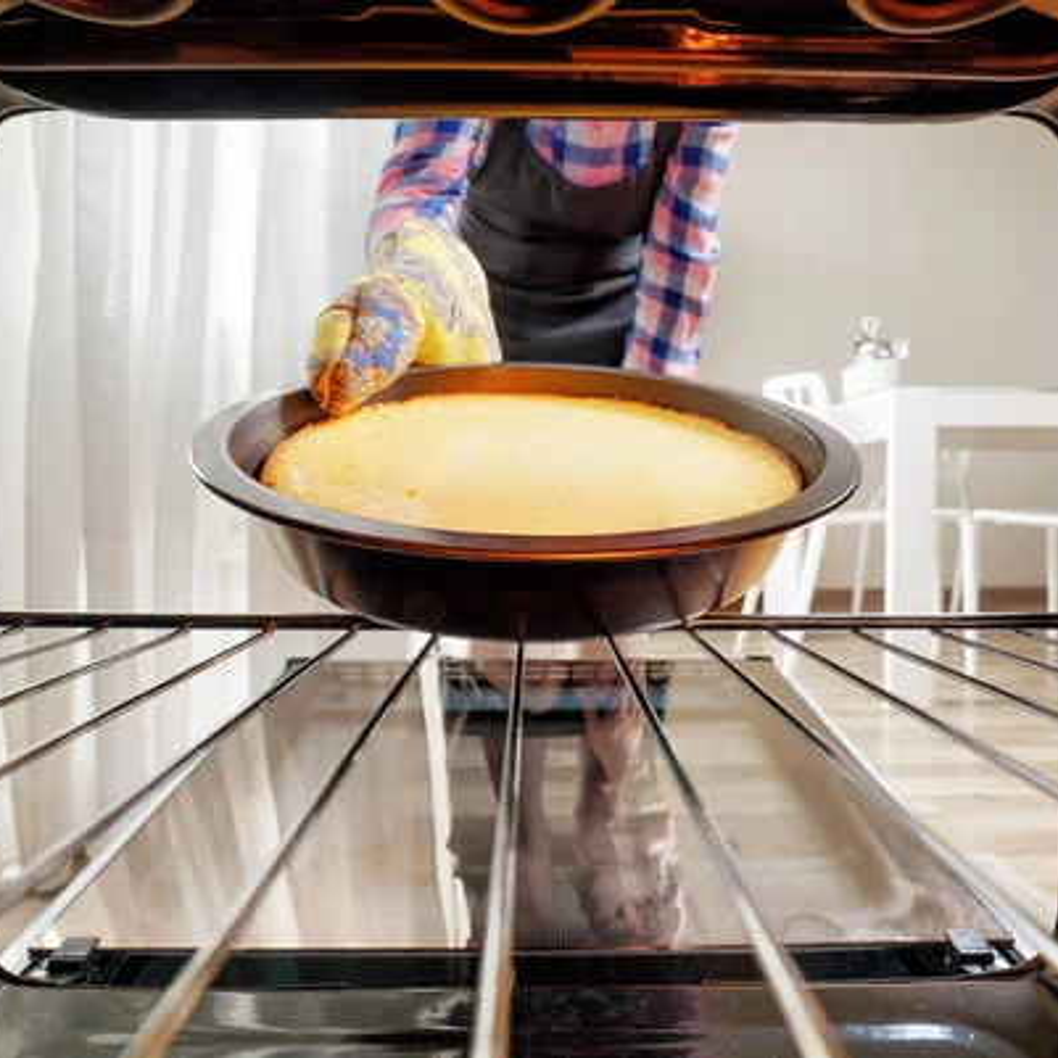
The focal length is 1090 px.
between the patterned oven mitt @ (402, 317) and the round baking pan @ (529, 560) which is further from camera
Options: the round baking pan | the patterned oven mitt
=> the patterned oven mitt
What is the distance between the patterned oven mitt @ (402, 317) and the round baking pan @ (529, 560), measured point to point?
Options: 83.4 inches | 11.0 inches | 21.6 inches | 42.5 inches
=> 11.0 inches
